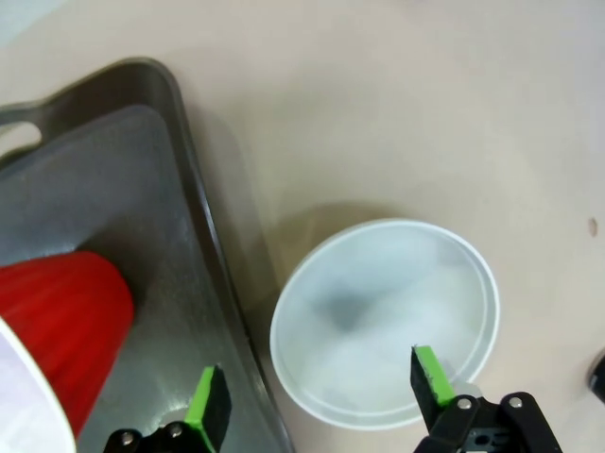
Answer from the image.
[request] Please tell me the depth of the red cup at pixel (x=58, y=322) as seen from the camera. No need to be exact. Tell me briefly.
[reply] About 109 mm.
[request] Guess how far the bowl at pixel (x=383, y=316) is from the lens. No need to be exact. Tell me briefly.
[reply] Roughly 185 mm from the viewpoint.
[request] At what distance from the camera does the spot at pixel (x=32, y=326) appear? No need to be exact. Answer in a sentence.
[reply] It's 94 mm away.
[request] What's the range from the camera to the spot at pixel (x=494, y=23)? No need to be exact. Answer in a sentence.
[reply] Its depth is about 159 mm.
